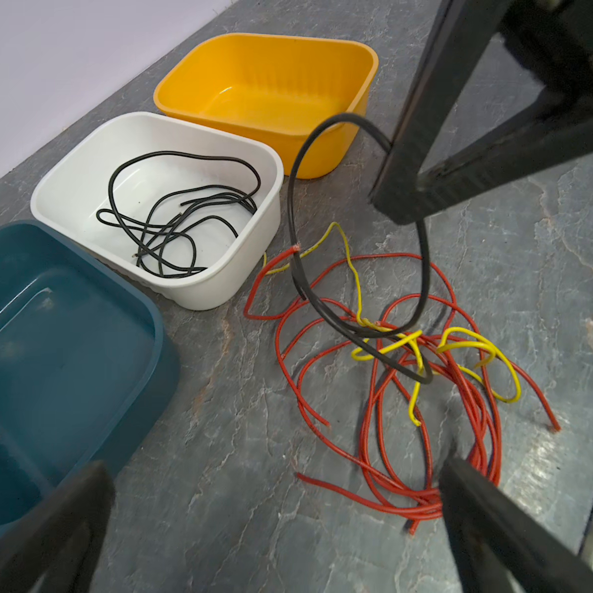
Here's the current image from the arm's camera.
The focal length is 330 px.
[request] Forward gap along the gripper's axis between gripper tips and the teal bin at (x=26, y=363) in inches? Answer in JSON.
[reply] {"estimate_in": 7.7}
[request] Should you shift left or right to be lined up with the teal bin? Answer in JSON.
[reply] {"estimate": "left"}
